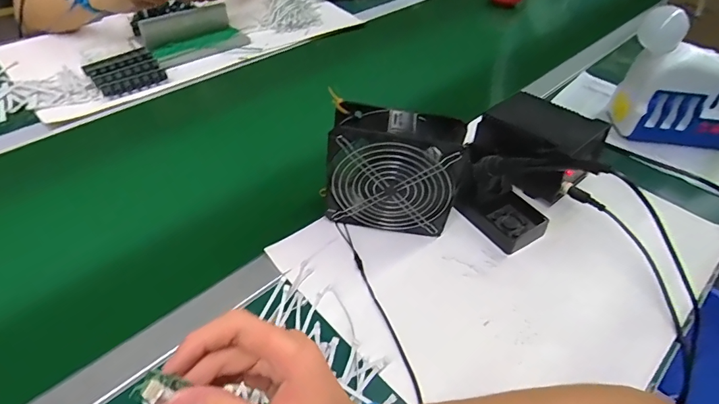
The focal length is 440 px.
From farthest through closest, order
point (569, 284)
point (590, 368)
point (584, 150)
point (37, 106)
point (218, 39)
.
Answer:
point (218, 39) → point (37, 106) → point (584, 150) → point (569, 284) → point (590, 368)

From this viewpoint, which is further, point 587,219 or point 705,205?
point 705,205

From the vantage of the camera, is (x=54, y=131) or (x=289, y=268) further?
(x=54, y=131)

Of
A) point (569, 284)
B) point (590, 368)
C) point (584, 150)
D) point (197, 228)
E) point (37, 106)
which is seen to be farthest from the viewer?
point (197, 228)

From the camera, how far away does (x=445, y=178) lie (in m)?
0.477

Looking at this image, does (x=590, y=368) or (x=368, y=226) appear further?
(x=368, y=226)

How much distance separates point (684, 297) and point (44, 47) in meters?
1.102

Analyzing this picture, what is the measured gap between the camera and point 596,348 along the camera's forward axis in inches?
18.09

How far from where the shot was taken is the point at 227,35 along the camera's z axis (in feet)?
2.878

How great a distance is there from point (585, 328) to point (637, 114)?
14.88 inches

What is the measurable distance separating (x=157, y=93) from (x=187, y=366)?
649mm

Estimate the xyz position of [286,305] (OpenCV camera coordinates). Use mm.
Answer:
(-78, 110, 462)

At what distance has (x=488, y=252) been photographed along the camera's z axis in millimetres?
540

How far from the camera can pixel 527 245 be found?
52.6 centimetres

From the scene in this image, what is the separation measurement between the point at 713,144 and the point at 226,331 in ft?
2.386

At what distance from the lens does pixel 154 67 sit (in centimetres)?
76.6

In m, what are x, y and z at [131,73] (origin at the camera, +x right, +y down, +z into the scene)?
(-0.389, -0.220, 0.746)

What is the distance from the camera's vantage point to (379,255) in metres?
0.519

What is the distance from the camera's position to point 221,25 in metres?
0.873

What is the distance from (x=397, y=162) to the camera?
0.472 meters

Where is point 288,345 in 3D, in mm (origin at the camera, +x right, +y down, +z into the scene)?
(-40, 81, 246)

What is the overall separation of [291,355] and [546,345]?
323mm

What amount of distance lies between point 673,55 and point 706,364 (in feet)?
1.570
